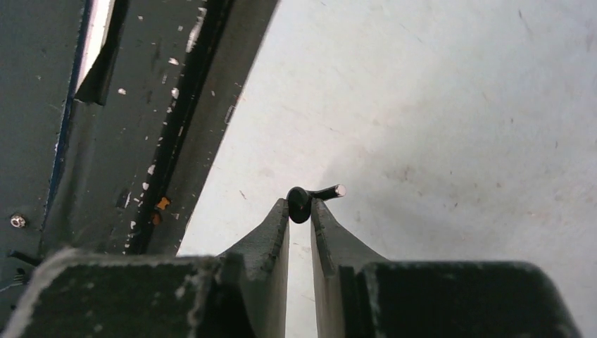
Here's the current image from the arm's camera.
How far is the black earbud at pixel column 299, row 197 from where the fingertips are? 0.5 centimetres
